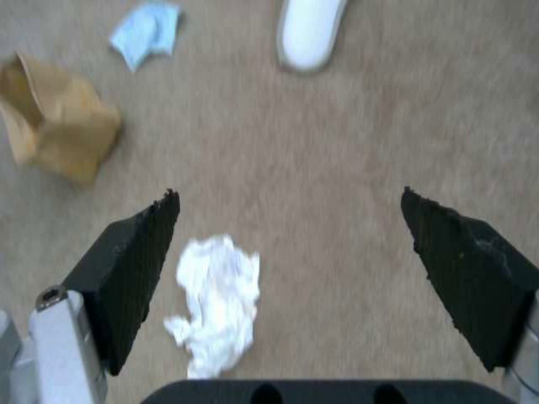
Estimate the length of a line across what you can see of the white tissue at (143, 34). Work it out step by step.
Real size ≈ 12.6 cm
Opposite edges: (114, 48), (177, 20)
Size in pixels = √((177 - 114)² + (48 - 20)²) = 69 px
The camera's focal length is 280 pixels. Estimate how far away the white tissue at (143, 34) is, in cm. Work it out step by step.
Distance = focal length × real size / size in pixels = 280 × 12.6 / 69 = 51.1 cm
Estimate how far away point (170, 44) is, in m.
0.50
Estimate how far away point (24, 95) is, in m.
0.40
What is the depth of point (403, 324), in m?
0.27
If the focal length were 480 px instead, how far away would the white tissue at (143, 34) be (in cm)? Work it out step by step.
Distance = focal length × real size / size in pixels = 480 × 12.6 / 69 = 87.7 cm
